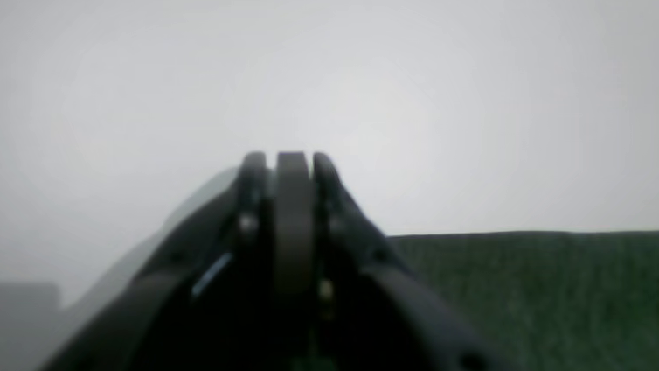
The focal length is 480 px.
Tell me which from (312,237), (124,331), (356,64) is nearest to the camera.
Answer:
(124,331)

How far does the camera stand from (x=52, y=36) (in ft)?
0.373

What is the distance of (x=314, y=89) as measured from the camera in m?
0.126

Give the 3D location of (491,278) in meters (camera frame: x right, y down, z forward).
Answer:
(0.044, 0.026, 0.134)

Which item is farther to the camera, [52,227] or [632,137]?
[632,137]

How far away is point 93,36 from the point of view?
11.5 centimetres

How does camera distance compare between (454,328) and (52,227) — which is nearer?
(454,328)

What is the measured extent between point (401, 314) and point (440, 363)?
11 millimetres

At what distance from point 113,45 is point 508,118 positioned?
4.20 inches

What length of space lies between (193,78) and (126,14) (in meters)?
0.023

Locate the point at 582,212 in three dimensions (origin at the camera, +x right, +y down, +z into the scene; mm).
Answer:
(70, 8, 140)

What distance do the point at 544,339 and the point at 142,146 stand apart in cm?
11.8

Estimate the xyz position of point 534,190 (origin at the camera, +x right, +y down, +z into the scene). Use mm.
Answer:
(56, 2, 137)

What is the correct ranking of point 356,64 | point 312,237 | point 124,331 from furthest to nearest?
1. point 356,64
2. point 312,237
3. point 124,331

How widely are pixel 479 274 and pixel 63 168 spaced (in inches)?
4.41

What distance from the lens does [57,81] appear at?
113 millimetres

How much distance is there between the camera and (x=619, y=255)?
14.5cm

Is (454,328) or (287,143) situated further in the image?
(287,143)

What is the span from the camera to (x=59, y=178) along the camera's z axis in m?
0.111

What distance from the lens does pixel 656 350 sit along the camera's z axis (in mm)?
145

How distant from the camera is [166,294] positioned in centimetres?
7.3

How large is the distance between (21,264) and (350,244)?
0.263 ft

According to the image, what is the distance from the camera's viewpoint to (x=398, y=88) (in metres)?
0.131
